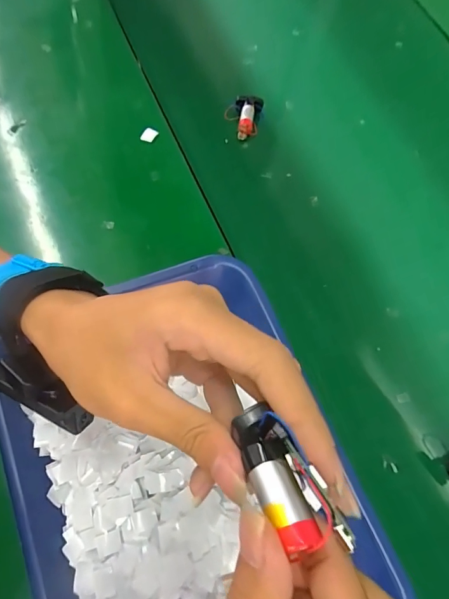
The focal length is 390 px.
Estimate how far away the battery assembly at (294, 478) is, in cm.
13.0
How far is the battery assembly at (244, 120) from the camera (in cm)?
46.8
